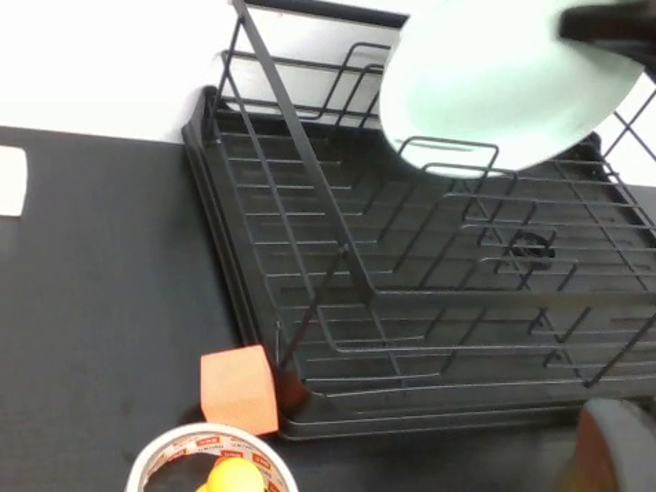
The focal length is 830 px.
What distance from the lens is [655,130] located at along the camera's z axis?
915 mm

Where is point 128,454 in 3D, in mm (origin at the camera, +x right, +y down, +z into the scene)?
(-111, 116, 464)

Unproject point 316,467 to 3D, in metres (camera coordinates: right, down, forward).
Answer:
(-0.007, 0.134, 0.503)

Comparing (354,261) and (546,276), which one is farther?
(546,276)

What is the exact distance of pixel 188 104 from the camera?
697 mm

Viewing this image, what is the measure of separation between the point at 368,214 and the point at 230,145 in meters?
0.130

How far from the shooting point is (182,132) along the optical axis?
707 mm

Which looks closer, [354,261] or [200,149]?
[354,261]

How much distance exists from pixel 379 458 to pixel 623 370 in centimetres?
25.3

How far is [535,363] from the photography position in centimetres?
64.5

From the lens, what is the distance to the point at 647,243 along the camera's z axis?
836 mm

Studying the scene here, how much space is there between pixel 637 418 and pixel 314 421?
41.4 centimetres

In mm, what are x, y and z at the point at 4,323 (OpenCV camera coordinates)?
(-194, 46, 500)

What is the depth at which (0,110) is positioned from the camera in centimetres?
64.6

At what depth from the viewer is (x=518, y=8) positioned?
0.566 m

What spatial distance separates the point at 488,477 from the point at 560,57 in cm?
29.5

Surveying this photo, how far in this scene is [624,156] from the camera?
3.027ft

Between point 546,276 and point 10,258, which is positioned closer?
point 10,258

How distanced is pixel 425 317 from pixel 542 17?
231 millimetres

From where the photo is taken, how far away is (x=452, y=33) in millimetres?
569
